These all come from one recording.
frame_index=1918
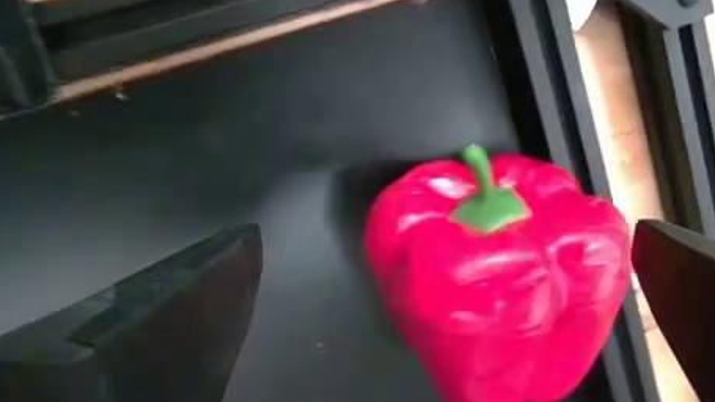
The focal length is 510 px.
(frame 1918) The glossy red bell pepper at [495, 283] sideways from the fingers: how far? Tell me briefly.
About 1.1 cm right.
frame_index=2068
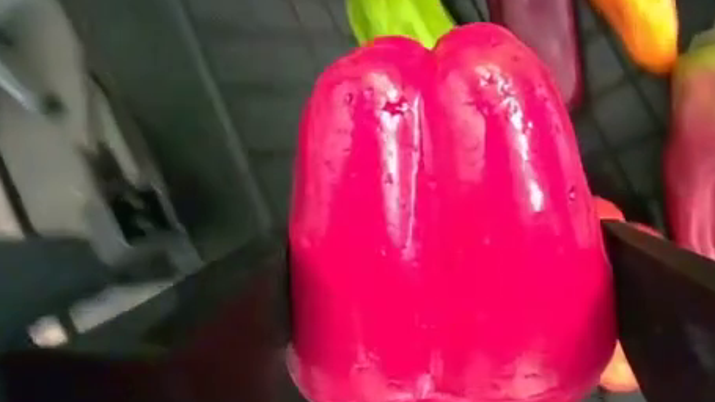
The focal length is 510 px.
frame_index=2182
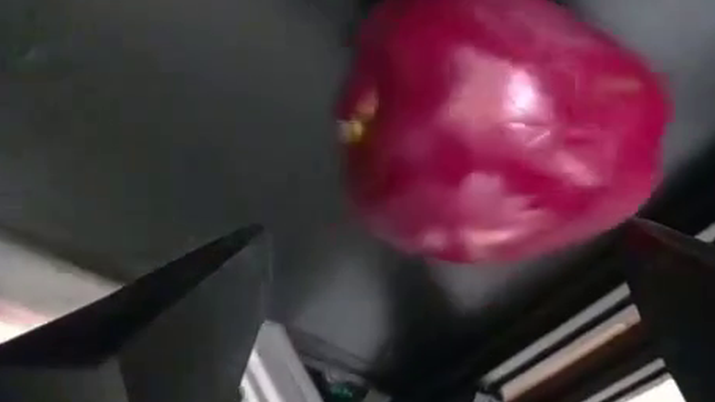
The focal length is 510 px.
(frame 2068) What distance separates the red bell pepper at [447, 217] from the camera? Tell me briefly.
Depth: 9.0 cm.
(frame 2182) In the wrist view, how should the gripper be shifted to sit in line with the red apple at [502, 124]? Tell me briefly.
Shift 0.9 cm right and 2.4 cm up.
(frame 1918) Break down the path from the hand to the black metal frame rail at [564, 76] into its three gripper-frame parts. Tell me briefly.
You'd move 4.5 cm right, 1.9 cm up and 8.3 cm forward.
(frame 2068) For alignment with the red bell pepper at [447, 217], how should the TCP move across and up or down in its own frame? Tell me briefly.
Move 0.4 cm left and 1.4 cm up.
